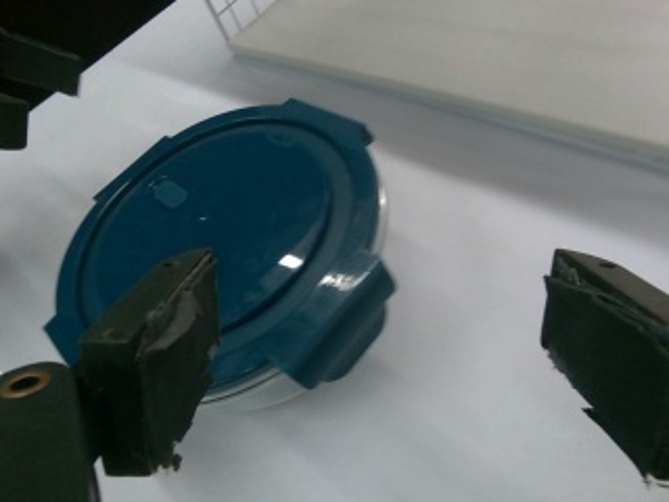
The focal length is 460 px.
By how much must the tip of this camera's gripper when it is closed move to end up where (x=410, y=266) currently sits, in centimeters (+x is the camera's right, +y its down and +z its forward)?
(2.8, 0.2, 12.1)

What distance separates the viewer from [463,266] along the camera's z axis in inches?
8.83

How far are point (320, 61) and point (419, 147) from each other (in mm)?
113

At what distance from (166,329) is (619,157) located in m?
0.241

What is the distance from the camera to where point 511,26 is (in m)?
0.293

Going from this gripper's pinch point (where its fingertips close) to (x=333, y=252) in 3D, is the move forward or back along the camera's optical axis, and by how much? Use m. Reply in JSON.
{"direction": "forward", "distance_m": 0.052}

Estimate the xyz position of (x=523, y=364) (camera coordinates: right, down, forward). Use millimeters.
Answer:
(80, 48, 190)

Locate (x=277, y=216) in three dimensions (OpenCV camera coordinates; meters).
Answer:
(-0.023, -0.014, 0.182)

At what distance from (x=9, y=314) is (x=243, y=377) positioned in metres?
0.242

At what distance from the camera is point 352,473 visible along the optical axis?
0.613 feet

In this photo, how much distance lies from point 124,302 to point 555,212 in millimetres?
211

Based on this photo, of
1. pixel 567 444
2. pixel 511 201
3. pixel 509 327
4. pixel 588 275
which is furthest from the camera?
pixel 511 201

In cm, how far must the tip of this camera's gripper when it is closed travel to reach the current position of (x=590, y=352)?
4.9

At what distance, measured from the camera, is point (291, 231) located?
175 mm

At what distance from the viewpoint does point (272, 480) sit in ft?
0.641

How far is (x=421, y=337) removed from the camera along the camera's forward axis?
0.692 ft

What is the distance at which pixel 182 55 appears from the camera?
44.1 cm

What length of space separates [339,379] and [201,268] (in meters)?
0.135

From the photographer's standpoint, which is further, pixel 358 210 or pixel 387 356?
pixel 387 356

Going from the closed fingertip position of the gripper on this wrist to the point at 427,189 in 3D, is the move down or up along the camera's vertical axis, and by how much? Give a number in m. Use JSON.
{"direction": "up", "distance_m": 0.042}

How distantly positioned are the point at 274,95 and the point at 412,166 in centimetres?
14.5

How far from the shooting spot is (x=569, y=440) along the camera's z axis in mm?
170

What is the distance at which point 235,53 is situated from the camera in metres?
0.411

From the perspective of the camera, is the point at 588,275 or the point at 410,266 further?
the point at 410,266

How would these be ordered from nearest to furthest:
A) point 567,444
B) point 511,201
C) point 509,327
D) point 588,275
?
point 588,275 → point 567,444 → point 509,327 → point 511,201

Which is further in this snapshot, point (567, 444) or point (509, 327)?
point (509, 327)

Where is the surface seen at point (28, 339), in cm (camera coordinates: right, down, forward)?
(-19.2, 5.6, 28.6)
